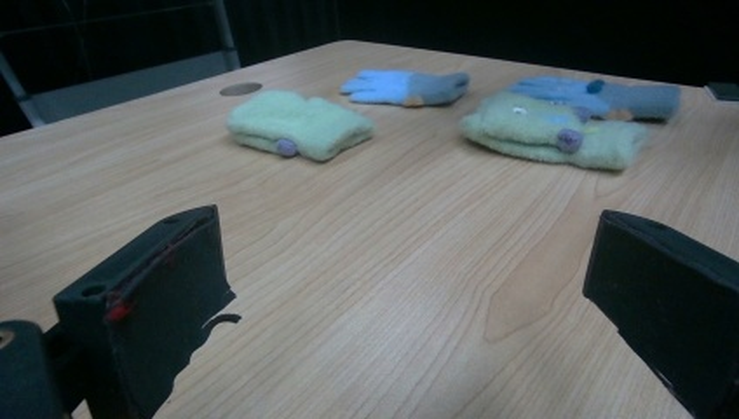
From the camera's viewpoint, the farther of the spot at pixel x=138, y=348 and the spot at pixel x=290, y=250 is the spot at pixel x=290, y=250.
